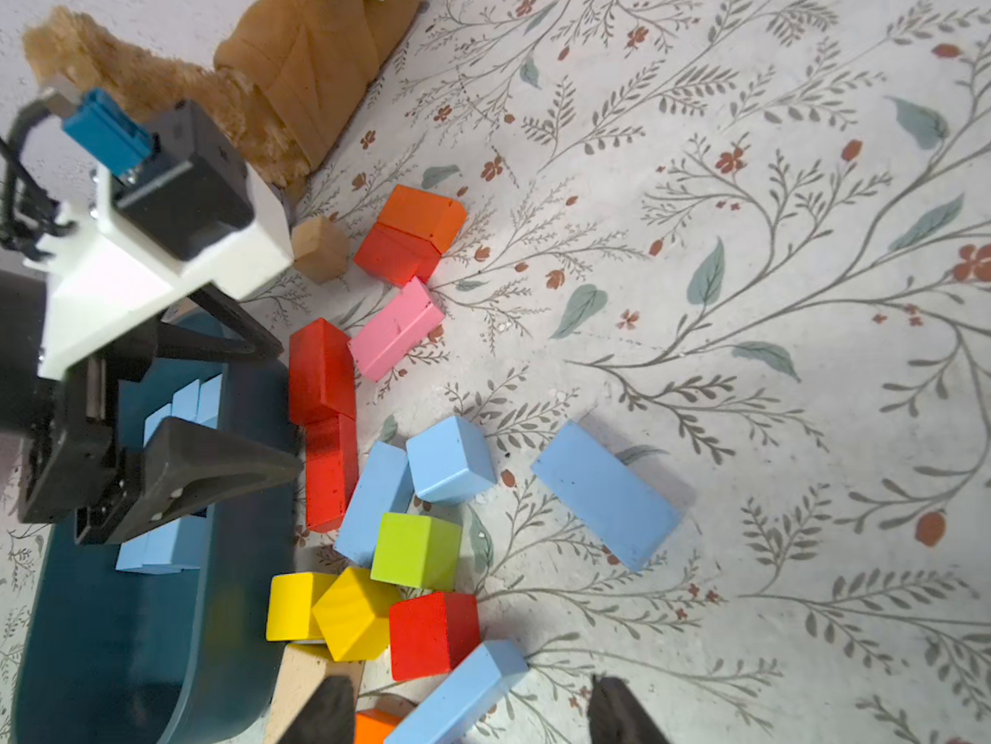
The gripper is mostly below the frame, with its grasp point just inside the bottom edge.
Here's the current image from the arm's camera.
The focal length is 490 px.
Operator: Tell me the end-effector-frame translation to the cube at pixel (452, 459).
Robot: 0.5 in left, 1.1 in down and 5.5 in forward
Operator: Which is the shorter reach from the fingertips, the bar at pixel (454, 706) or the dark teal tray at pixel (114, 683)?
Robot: the bar
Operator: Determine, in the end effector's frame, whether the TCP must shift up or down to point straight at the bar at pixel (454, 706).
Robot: down
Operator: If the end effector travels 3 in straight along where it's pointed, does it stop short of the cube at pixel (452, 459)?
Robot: yep
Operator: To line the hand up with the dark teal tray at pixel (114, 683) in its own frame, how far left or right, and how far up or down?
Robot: 9.2 in left and 7.6 in down
